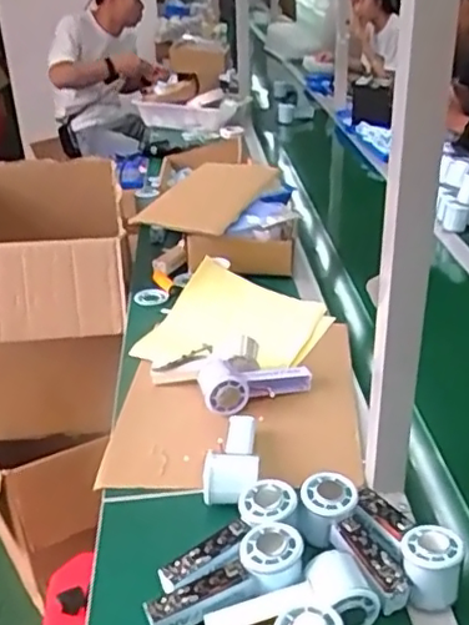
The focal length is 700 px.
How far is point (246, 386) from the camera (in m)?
0.906
